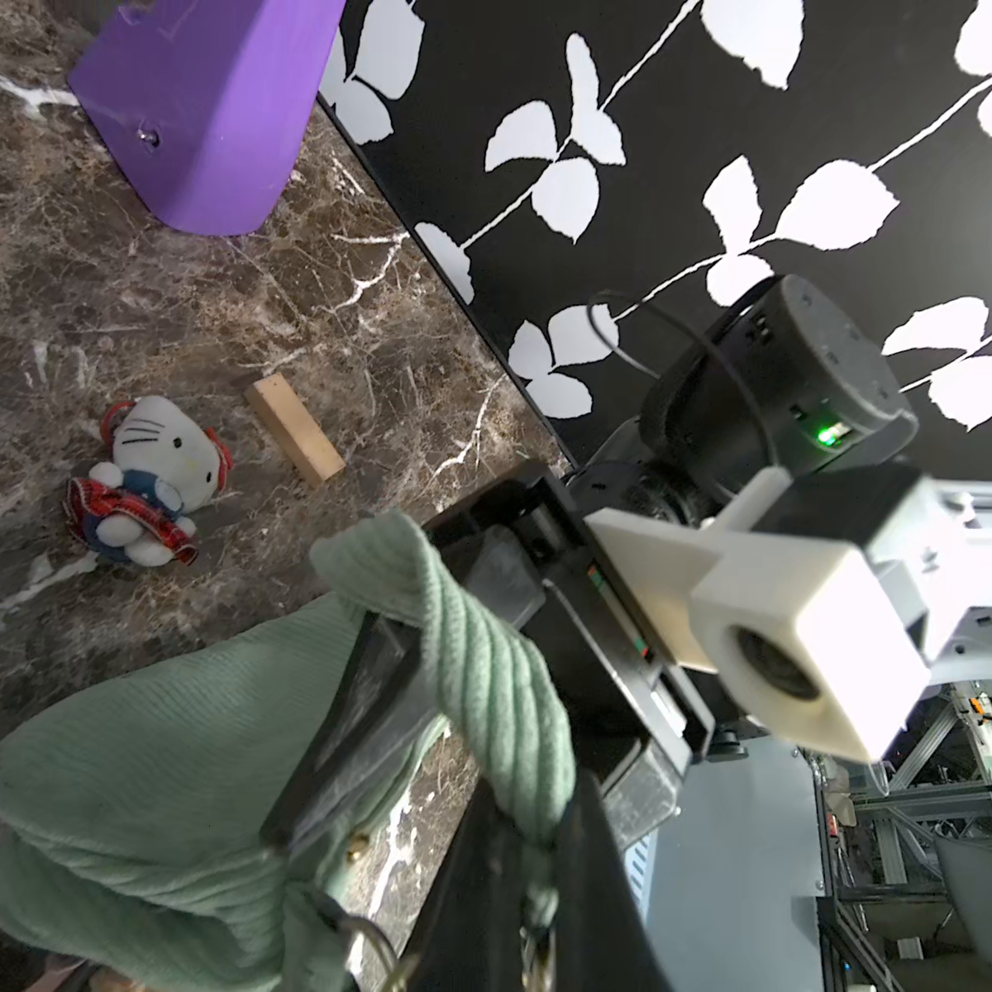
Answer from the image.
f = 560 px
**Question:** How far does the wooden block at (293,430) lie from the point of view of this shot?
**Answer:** 37.7 centimeters.

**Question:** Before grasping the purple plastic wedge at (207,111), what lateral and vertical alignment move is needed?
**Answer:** Left: 19.9 centimeters, up: 12.3 centimeters.

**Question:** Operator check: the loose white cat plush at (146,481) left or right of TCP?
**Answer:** Left.

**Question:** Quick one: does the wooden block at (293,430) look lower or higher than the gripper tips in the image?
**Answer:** Higher.

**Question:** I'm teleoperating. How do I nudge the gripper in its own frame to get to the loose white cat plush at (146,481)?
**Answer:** Left: 19.3 centimeters, down: 3.6 centimeters, forward: 18.2 centimeters.

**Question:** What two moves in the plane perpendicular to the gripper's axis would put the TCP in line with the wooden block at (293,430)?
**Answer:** Left: 16.7 centimeters, down: 5.4 centimeters.

